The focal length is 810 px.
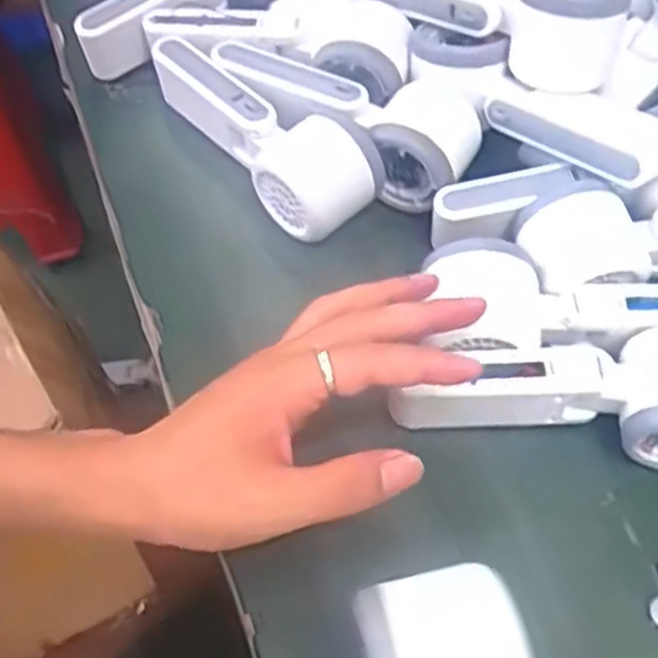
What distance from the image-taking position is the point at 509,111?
0.440 meters

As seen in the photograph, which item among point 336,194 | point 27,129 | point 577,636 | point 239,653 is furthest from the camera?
point 27,129

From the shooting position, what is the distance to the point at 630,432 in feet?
1.205

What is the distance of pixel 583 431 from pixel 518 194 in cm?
12.7

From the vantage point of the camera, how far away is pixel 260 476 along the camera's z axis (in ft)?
1.033

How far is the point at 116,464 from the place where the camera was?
1.123 ft

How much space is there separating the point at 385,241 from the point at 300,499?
0.206 m

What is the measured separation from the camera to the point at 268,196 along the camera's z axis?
44.5cm

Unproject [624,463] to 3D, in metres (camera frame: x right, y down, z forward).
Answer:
(0.143, 0.065, 0.391)

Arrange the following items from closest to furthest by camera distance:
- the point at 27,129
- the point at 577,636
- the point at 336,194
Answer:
the point at 577,636, the point at 336,194, the point at 27,129

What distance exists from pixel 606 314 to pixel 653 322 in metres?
0.023

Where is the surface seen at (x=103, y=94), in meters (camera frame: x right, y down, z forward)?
(-0.150, -0.156, 0.535)

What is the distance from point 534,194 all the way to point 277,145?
14.1 centimetres

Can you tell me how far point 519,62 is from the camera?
45.4 centimetres

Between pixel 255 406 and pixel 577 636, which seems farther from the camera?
pixel 577 636

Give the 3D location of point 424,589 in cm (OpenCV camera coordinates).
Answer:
(3.7, 10.0, 31.0)

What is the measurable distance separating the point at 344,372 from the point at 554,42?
240mm

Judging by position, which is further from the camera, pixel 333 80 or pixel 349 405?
pixel 333 80

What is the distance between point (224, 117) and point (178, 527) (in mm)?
248

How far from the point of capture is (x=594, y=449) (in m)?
0.394

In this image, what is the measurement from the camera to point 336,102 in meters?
0.457

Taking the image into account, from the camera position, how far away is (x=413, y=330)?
13.76 inches
